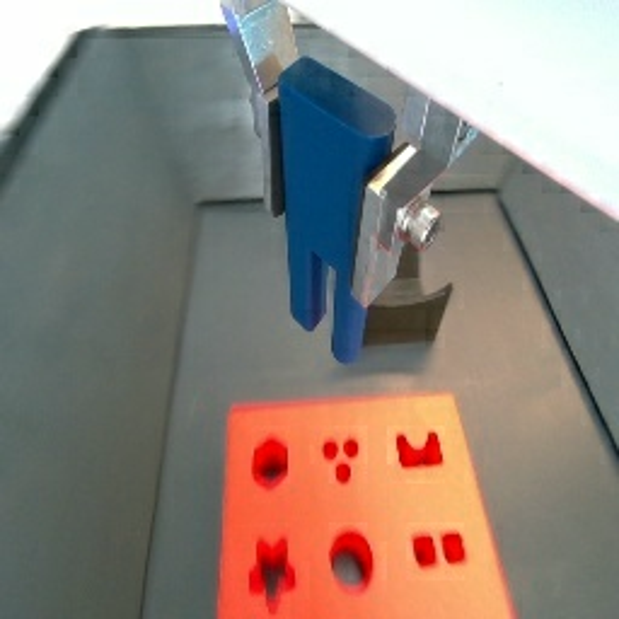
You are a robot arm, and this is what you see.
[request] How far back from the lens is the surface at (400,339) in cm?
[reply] 47.8 cm
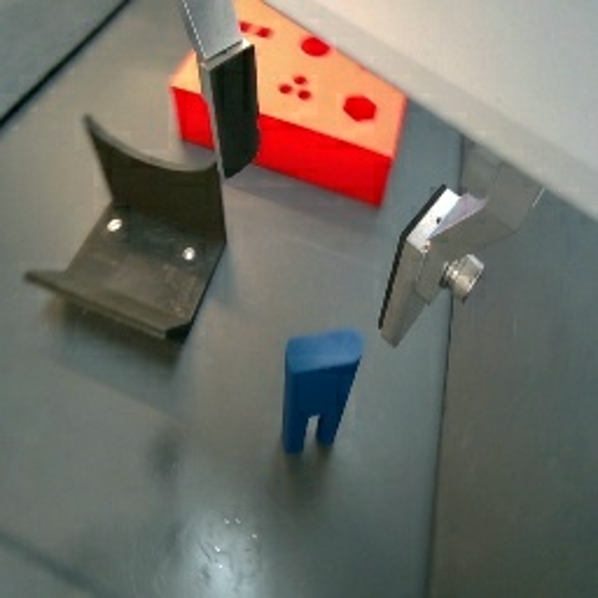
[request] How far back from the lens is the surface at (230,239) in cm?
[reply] 34.6 cm
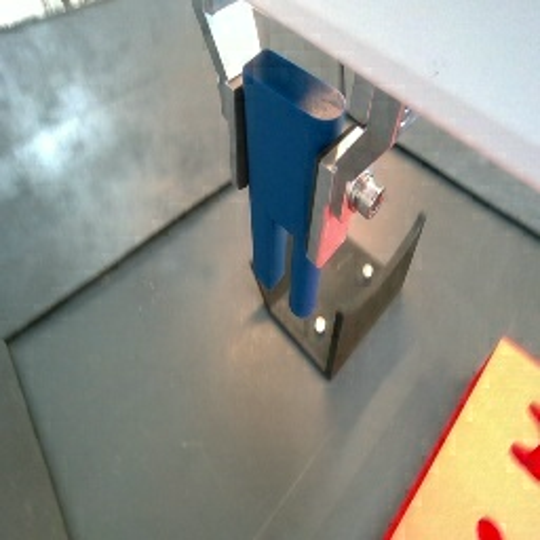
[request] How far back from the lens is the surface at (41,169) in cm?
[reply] 32.9 cm
